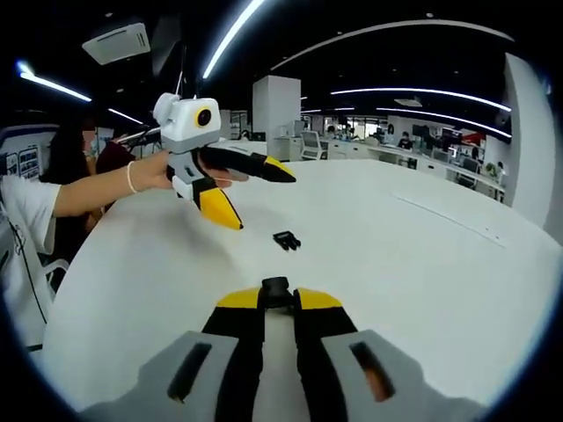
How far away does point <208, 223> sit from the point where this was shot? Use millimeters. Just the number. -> 246
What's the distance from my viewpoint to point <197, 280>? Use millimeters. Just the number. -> 149
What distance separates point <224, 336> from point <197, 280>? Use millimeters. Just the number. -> 102
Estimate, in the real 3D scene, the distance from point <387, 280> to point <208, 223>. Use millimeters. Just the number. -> 229
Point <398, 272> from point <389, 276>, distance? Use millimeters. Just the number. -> 14
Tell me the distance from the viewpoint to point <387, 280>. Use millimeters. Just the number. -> 140
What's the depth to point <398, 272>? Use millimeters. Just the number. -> 148
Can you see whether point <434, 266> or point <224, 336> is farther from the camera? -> point <434, 266>
